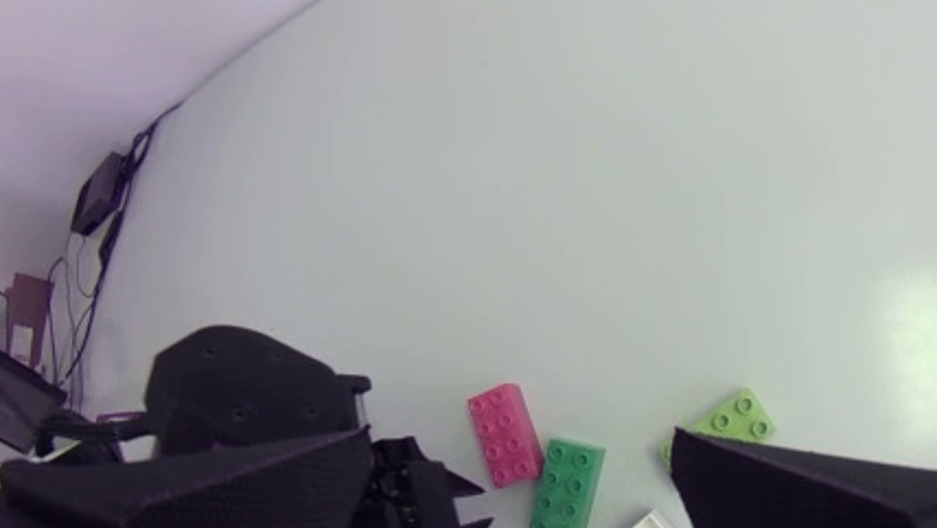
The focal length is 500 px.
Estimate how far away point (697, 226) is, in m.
0.305
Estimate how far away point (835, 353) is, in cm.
25.6
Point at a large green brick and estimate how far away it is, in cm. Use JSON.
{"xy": [570, 478], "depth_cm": 28.4}
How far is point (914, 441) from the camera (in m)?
0.224
